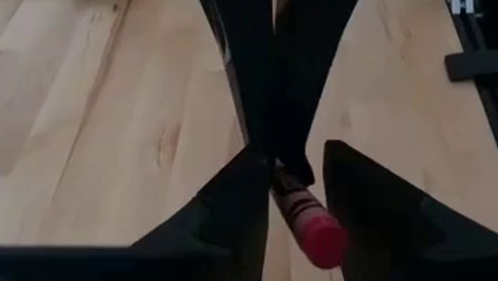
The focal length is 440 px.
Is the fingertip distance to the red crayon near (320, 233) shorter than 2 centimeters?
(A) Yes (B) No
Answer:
(B)
